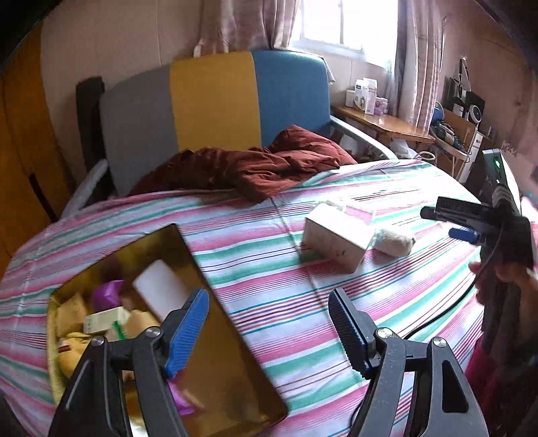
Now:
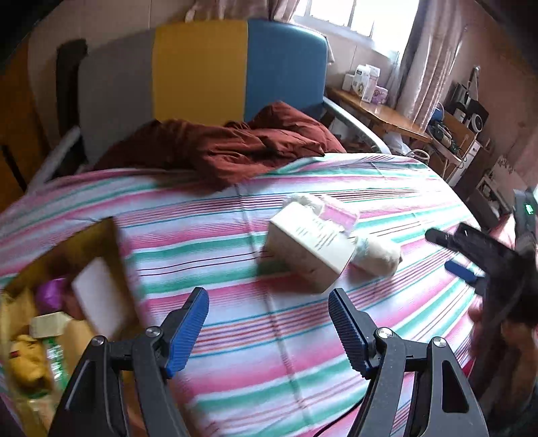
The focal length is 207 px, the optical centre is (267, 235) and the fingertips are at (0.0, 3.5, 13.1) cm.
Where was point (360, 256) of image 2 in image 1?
[380, 240]
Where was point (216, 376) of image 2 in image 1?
[275, 344]
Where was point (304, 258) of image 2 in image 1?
[335, 244]
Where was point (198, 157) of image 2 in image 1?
[238, 176]
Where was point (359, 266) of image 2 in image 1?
[381, 250]
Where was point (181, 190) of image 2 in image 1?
[226, 205]
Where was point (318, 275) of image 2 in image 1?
[348, 255]
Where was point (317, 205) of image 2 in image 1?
[340, 205]
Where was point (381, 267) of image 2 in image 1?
[398, 247]
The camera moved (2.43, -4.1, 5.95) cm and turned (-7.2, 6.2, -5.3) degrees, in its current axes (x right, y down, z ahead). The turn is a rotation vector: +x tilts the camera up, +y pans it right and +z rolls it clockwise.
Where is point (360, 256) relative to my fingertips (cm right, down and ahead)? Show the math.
Same point in image 1: (380, 240)
Lens distortion: noticeable, but triangulation still works here
With the camera's turn undone = (380, 240) rotated by (7.2, -6.2, 5.3) degrees = (353, 223)
Parallax in y = 223 - 256 = -33 px
Pixels from centre = 223 - 235 = -12 px
Depth = (focal length * move down - pixels from centre * move ahead) / parallax = (207 * (-4.1) - (-12) * 5.95) / (-33) = (-848.7 - (-71.4)) / (-33) = -777.3 / (-33) = 23.6 cm
Right of the camera ≈ 11.5 cm
Down from the camera ≈ 2.6 cm
Offset = (right, down, depth) - fingertips = (11.5, 2.6, 23.6) - (0.0, 3.5, 13.1) = (11.5, -0.9, 10.5) cm
Between the fingers? no
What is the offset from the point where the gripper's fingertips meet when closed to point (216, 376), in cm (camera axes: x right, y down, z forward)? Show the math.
Same point in image 1: (275, 344)
Lens distortion: too large to triangulate
Depth by eye ≈ 16.1 cm
Right of the camera ≈ -5.0 cm
Down from the camera ≈ 13.7 cm
Offset = (right, down, depth) - fingertips = (-5.0, 13.7, 16.1) - (0.0, 3.5, 13.1) = (-5.0, 10.2, 3.0) cm
Between the fingers? no
